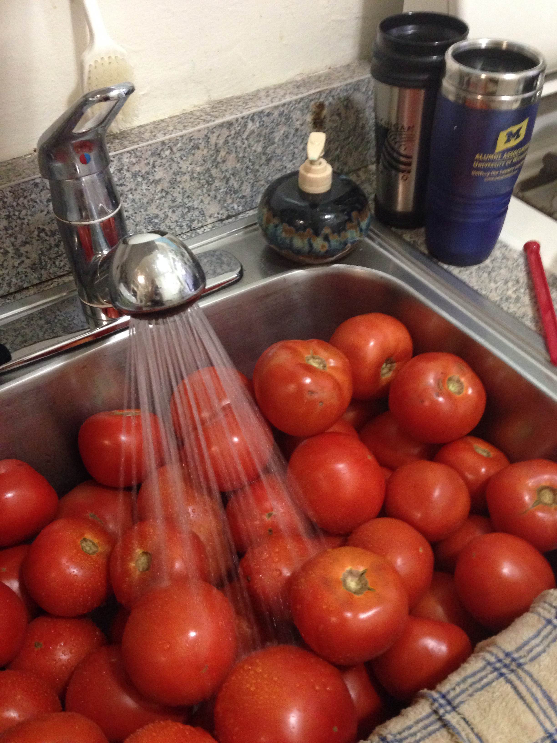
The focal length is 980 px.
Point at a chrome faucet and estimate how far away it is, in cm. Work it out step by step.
Position in the image: (102, 221)
Endpoints: (64, 114), (147, 312)
Size in pixels = √((147 - 64)² + (312 - 114)²) = 215 px
True size ≈ 14.9 cm
Distance from the camera = focal length · true size / size in pixels = 980 · 14.9 / 215 = 67.9 cm
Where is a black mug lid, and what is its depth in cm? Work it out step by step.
Position in the image: (414, 47)
Endpoints: (371, 73), (460, 19)
Size in pixels = √((460 - 371)² + (73 - 19)²) = 104 px
True size ≈ 8.4 cm
Distance from the camera = focal length · true size / size in pixels = 980 · 8.4 / 104 = 79.2 cm
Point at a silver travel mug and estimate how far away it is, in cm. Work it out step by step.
Position in the image: (407, 108)
Endpoints: (393, 225), (417, 13)
Size in pixels = √((417 - 393)² + (225 - 13)²) = 213 px
True size ≈ 17.9 cm
Distance from the camera = focal length · true size / size in pixels = 980 · 17.9 / 213 = 82.4 cm
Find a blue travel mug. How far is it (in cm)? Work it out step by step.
Position in the image: (479, 146)
Endpoints: (452, 264), (501, 41)
Size in pixels = √((501 - 452)² + (264 - 41)²) = 228 px
True size ≈ 17.8 cm
Distance from the camera = focal length · true size / size in pixels = 980 · 17.8 / 228 = 76.5 cm
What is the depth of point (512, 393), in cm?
76.0
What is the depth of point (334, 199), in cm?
80.8
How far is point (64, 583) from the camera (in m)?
0.681
